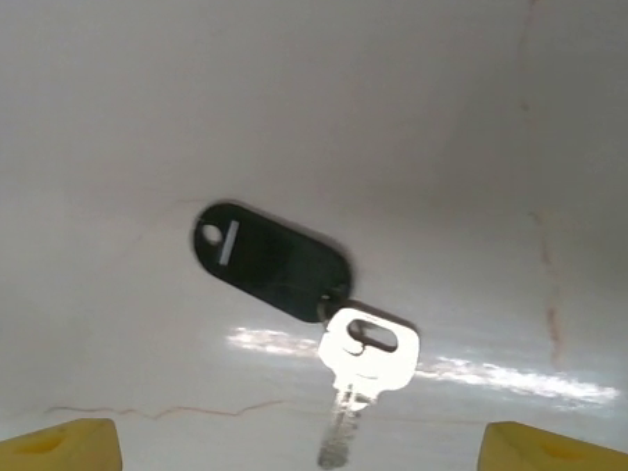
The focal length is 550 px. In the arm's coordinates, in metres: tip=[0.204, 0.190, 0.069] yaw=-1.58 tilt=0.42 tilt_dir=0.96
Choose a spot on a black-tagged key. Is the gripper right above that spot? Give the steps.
Black-tagged key: at (363, 360)
Where the gripper would land: (373, 332)
Offset right in the picture ≈ -0.002 m
Offset up in the picture ≈ -0.008 m
Picture right, in the arm's axes = (cos(yaw), sin(yaw)) = (cos(-1.58), sin(-1.58)) = (-0.009, -1.000)
Picture up, in the arm's axes = (-sin(yaw), cos(yaw)) = (1.000, -0.009)
Move = offset right · picture right + offset up · picture up = -0.002 · (-0.009, -1.000) + (-0.008) · (1.000, -0.009) = (-0.008, 0.002) m
Goal = tip + move = (0.204, 0.190) + (-0.008, 0.002) = (0.196, 0.192) m
Length of the move = √((-0.008)² + 0.002²) = 0.008 m
Lined up (within 0.02 m)? 0.008 < 0.02, so yes
